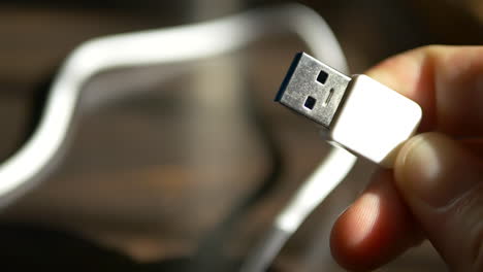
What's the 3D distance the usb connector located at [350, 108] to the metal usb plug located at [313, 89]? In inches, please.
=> Around 0.4 in, point to point.
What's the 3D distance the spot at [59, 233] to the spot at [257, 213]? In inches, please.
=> Around 2.3 in, point to point.
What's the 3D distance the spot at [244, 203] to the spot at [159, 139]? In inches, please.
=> Around 1.5 in, point to point.
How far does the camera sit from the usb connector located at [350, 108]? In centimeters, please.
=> It's 19.1 cm away.
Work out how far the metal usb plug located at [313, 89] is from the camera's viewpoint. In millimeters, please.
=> Roughly 191 mm from the viewpoint.
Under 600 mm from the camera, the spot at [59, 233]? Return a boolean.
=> true
